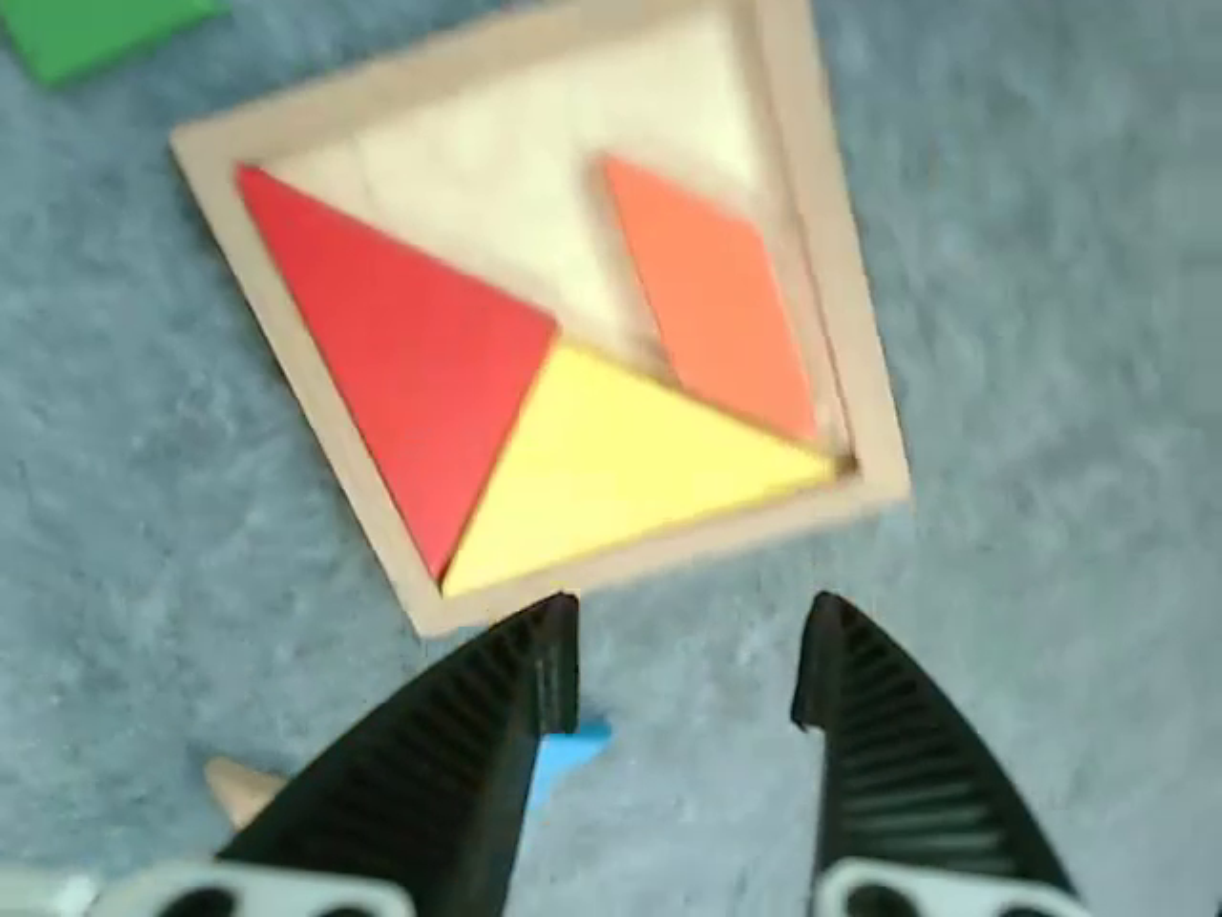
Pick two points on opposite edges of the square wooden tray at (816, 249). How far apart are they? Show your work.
Real span ≈ 12.2 cm
Edge pixels: (286, 379), (851, 216)
Apparent span = √((851 − 286)² + (379 − 216)²) = 588 px
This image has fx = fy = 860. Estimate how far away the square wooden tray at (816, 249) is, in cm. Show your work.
Distance = focal length × real span ÷ apparent span = 860 × 12.2 ÷ 588 = 17.8 cm
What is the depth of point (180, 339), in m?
0.19
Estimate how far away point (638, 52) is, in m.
0.16
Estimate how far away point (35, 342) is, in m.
0.19
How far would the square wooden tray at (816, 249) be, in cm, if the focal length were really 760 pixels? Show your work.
Distance = focal length × real span ÷ apparent span = 760 × 12.2 ÷ 588 = 15.8 cm
